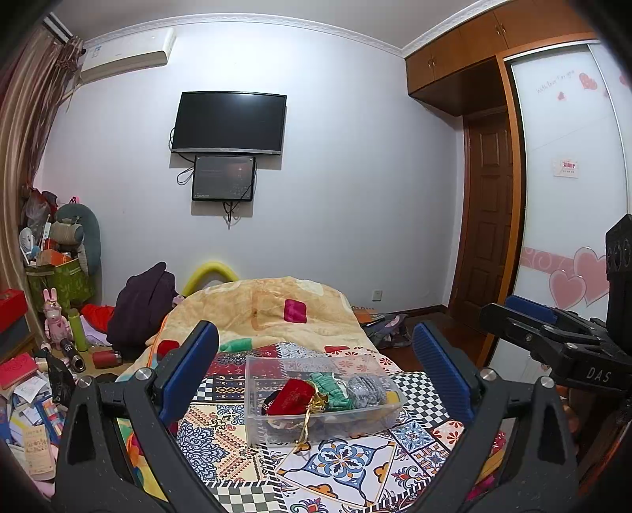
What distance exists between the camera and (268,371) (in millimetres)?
447

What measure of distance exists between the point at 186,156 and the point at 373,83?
5.113ft

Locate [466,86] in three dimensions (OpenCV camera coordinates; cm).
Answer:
(116.0, -130.5, 127.2)

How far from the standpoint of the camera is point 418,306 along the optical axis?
2172mm

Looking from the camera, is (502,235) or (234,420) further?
(502,235)

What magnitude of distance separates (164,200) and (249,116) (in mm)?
781

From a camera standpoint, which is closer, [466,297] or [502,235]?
[502,235]

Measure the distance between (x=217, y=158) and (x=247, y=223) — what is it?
471mm

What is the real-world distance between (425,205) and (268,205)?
4.407ft

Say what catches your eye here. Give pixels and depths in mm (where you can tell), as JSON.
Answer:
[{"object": "patterned bedspread", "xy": [348, 462], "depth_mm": 261}, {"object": "gold cord", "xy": [304, 428]}, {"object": "yellow blanket", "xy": [272, 307], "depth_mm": 827}, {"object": "door", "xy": [487, 221], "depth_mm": 1722}, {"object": "clear plastic bin", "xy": [252, 424]}, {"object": "green cloth", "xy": [331, 392]}]

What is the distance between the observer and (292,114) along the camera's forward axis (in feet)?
4.87

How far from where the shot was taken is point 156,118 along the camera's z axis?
1.20 m

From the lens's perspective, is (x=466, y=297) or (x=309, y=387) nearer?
(x=309, y=387)

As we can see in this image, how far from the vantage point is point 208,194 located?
4.483 feet

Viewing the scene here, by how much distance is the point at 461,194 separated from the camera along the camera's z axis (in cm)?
200.4

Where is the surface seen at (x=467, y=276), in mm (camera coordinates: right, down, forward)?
(1416, 207, 1957)

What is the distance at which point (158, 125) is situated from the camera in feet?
3.98

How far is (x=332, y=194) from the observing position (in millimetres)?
1691
